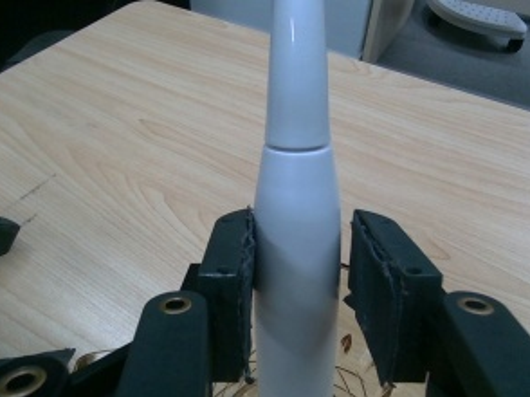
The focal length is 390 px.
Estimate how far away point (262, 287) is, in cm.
9.6
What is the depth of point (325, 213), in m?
0.09
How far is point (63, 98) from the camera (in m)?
0.34
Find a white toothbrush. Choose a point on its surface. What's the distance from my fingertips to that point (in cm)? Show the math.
Where the fingertips would meet: at (300, 239), depth ~ 11.2 cm
White toothbrush: at (298, 224), depth ~ 8.9 cm
Ahead = object depth - fingertip depth = 8.9 - 11.2 = -2.3 cm
Right of the fingertips ~ -0.2 cm
Down from the fingertips ~ -0.5 cm
Total distance = sqrt(ahead**2 + right**2 + down**2) = sqrt((-2.3)**2 + (-0.2)**2 + (-0.5)**2) = 2.4 cm
